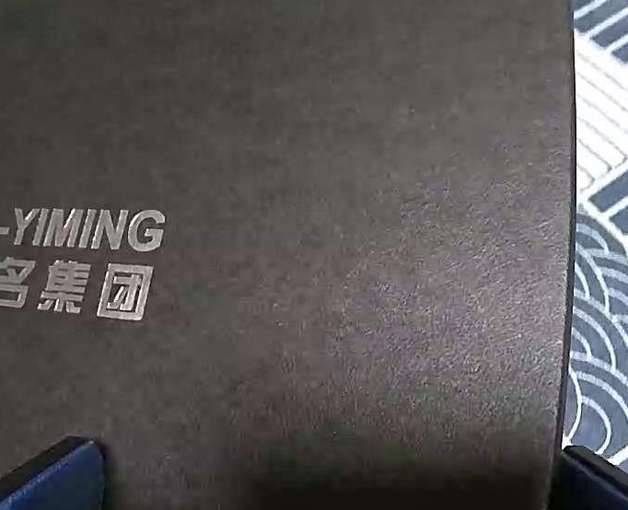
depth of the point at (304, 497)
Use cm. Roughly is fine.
approx. 13 centimeters
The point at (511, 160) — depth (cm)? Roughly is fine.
approx. 14 centimeters
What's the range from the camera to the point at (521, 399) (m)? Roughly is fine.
approx. 0.12 meters
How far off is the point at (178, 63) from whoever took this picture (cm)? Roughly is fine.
approx. 17 centimeters
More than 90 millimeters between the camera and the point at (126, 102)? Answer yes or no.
yes
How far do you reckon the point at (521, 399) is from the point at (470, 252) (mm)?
approx. 31 millimeters
